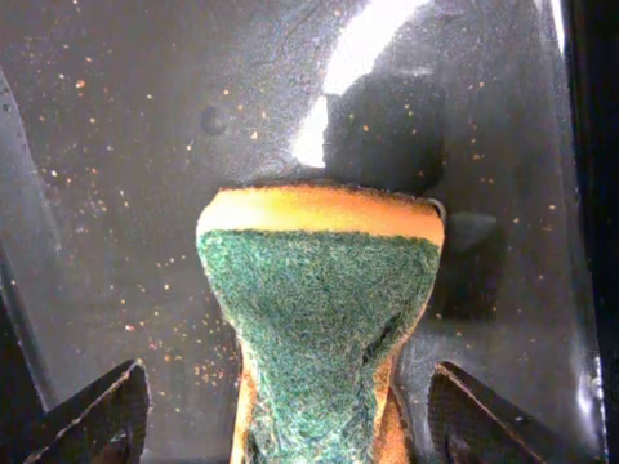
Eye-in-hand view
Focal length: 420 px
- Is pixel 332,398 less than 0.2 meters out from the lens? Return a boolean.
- True
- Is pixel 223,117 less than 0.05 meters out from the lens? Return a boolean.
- False
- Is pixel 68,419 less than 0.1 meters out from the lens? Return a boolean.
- True
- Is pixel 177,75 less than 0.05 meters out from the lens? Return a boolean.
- False
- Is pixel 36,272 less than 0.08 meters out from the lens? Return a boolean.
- False
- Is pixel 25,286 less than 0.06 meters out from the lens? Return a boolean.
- False
